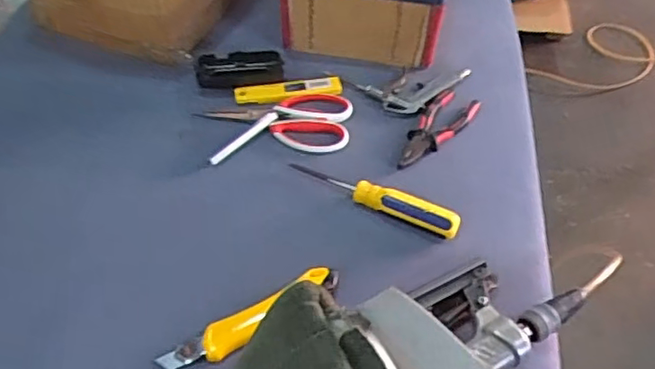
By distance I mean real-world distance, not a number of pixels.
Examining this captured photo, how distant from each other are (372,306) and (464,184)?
0.347m

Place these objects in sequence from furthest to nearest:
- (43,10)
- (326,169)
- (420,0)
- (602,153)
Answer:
(602,153) > (43,10) > (420,0) > (326,169)

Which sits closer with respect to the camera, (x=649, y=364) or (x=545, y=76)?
(x=649, y=364)

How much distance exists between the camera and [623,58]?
6.861 feet

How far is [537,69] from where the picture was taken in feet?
6.466

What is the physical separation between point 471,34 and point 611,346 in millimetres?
854

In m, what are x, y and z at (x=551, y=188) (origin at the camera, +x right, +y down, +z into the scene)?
(0.634, 0.011, 1.655)

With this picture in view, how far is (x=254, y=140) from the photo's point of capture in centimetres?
69.1

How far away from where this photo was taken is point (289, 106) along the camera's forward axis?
2.421ft

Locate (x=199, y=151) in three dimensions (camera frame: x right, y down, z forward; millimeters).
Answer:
(-150, -38, 684)

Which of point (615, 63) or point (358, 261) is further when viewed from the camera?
point (615, 63)

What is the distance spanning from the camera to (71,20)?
0.806 metres

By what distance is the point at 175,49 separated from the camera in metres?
0.785

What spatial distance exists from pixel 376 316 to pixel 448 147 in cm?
38.6

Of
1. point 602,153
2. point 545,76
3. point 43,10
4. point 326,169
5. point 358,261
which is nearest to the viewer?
point 358,261

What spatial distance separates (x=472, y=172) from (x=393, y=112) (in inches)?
5.02

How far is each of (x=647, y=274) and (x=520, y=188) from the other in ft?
3.276

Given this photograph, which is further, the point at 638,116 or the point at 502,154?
the point at 638,116

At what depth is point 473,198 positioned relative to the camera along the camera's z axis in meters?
0.650

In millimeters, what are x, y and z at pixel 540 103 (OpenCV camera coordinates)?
(683, -259, 1882)

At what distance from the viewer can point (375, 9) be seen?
0.760 metres

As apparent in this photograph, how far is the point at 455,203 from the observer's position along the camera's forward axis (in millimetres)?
640

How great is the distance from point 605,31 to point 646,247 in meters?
1.001
